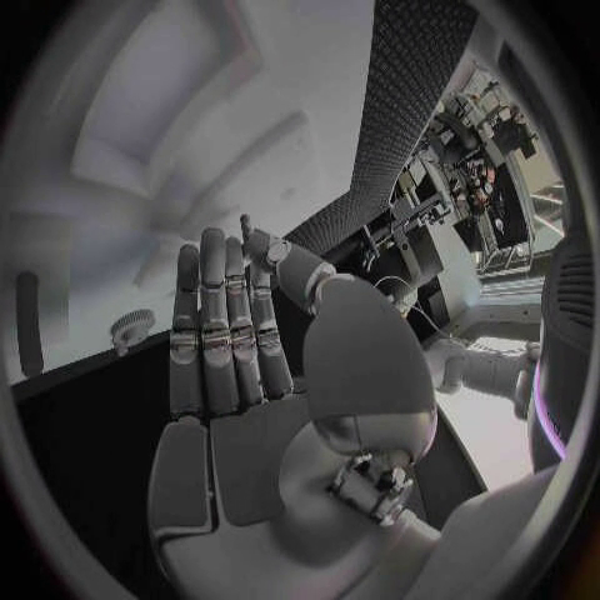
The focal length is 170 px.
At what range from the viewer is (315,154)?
0.12 meters

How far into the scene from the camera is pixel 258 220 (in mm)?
166

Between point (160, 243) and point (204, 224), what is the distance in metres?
0.04

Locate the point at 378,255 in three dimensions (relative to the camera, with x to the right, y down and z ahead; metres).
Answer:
(0.548, -0.227, 1.019)

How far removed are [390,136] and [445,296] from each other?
3767mm

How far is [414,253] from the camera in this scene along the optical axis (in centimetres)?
102.8

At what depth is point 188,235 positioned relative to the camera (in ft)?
0.39

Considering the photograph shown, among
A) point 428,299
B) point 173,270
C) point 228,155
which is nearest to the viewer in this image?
point 228,155

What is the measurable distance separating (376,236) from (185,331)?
48.24 inches

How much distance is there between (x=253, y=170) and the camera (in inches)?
4.00

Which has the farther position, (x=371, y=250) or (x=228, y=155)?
(x=371, y=250)

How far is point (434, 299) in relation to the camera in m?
2.72

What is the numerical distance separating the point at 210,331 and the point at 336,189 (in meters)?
0.20

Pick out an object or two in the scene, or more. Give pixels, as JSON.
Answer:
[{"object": "board", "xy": [100, 225]}]

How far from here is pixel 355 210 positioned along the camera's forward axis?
34.2 cm

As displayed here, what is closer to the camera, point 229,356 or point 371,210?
point 229,356

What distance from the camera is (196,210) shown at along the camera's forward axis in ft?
0.34

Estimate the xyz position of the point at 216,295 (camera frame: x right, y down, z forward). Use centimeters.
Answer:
(-4.7, -0.1, 9.4)
